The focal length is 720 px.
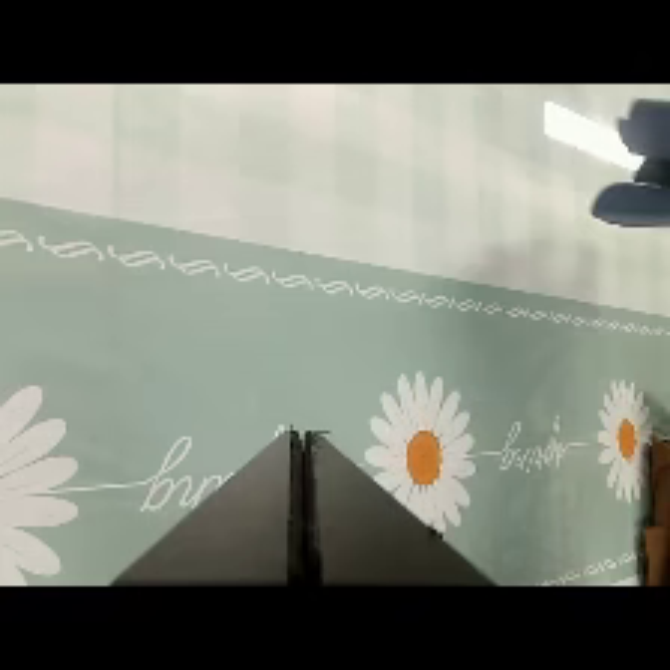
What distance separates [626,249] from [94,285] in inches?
23.40

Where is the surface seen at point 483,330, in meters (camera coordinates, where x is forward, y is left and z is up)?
(0.562, -0.133, 0.013)

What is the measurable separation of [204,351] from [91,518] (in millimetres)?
103

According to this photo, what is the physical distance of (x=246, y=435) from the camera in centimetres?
39.9

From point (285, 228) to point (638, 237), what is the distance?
499mm

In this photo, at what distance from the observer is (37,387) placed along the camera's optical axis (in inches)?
12.73

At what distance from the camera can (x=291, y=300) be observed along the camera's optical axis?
1.409ft

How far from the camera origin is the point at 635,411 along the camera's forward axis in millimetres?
735

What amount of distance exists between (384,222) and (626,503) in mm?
412

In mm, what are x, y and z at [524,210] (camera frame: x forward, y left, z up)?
(617, -183, 117)

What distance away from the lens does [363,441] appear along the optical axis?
462mm

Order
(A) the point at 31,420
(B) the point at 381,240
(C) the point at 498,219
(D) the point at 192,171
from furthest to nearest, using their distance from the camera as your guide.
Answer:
(C) the point at 498,219 → (B) the point at 381,240 → (D) the point at 192,171 → (A) the point at 31,420

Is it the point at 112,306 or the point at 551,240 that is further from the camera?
the point at 551,240

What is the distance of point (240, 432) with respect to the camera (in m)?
0.40

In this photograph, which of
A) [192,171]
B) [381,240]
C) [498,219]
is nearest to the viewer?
[192,171]

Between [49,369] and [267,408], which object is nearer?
[49,369]

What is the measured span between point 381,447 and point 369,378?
46 mm

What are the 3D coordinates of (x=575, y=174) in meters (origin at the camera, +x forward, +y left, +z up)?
(0.683, -0.251, 0.164)

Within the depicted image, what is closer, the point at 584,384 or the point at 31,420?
the point at 31,420

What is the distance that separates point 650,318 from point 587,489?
233mm

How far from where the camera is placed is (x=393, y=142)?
0.51 m

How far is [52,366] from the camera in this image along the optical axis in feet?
1.08

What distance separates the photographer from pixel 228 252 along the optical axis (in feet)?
1.32
